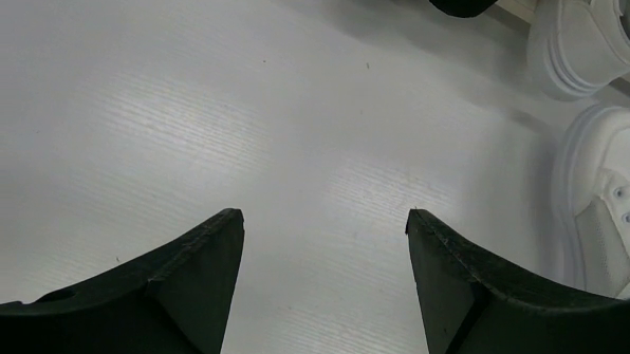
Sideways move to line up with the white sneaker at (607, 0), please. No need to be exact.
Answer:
Right by 0.19 m.
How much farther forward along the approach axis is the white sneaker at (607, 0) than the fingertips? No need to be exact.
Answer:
0.19 m.
